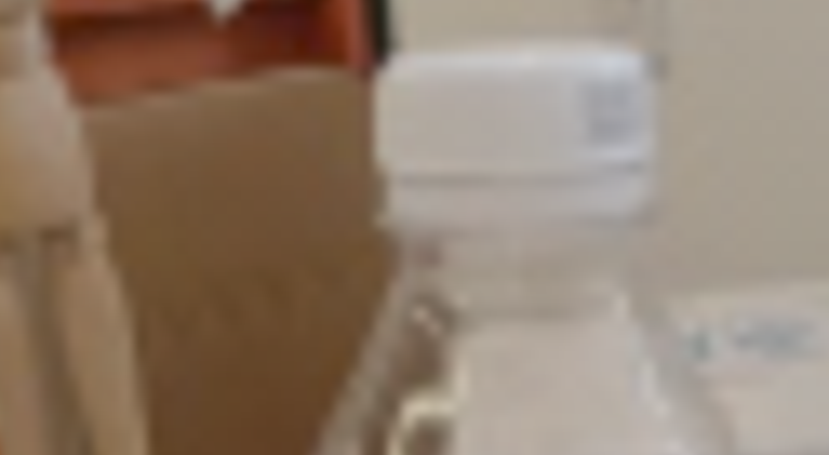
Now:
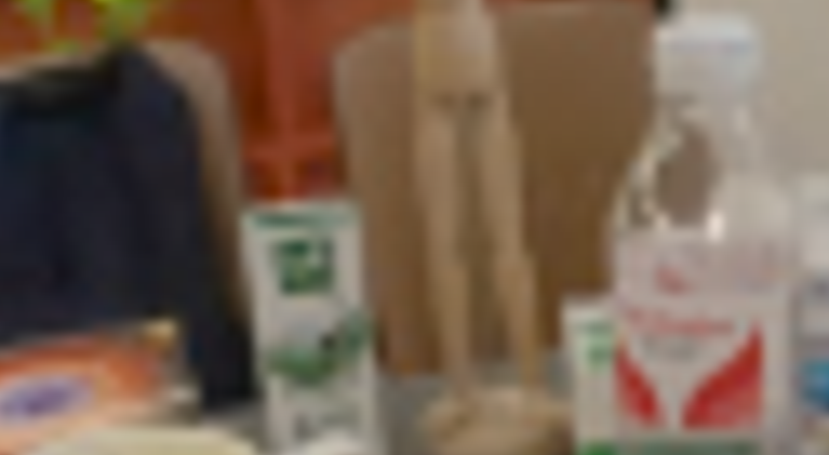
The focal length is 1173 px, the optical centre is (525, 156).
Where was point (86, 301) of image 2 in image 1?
out of view
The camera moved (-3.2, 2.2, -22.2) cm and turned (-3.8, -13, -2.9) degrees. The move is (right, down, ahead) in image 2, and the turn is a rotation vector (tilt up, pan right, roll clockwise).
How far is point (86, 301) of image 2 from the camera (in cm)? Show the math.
Same point in image 1: out of view, so can't triangulate
Depth ≈ 104.0 cm
